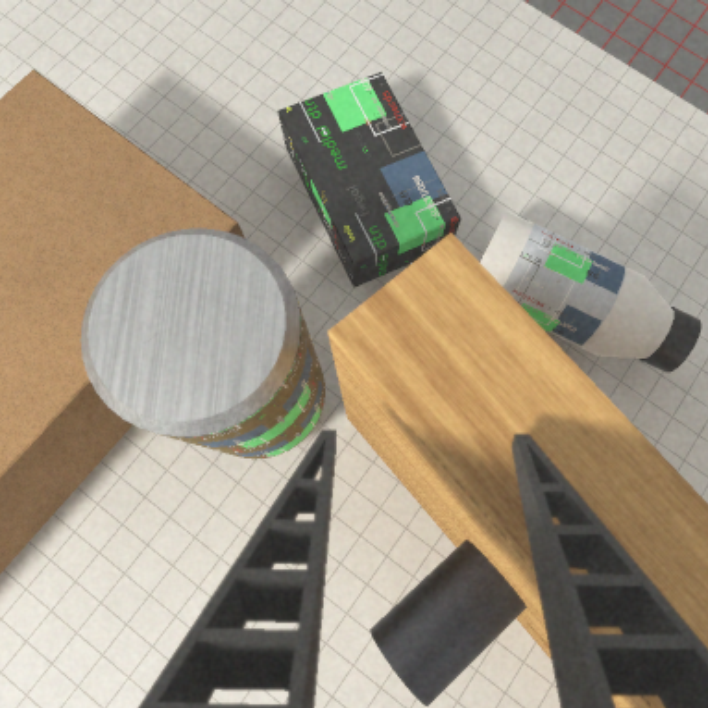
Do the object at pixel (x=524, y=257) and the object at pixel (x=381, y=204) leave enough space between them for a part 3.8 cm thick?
no
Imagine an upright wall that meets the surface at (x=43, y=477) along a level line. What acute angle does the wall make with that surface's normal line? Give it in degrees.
approx. 90°
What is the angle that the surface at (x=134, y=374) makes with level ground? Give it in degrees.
approx. 0°
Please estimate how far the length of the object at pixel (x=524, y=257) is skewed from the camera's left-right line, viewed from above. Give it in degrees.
approx. 28°
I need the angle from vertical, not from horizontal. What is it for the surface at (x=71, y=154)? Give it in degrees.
approx. 90°
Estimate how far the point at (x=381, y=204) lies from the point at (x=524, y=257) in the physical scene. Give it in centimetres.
approx. 7.4 cm
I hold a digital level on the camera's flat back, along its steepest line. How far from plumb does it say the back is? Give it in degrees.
approx. 76°
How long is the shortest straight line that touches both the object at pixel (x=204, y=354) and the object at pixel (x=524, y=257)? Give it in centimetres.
approx. 8.1 cm
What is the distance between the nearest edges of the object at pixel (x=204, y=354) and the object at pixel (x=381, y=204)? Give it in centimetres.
approx. 4.1 cm
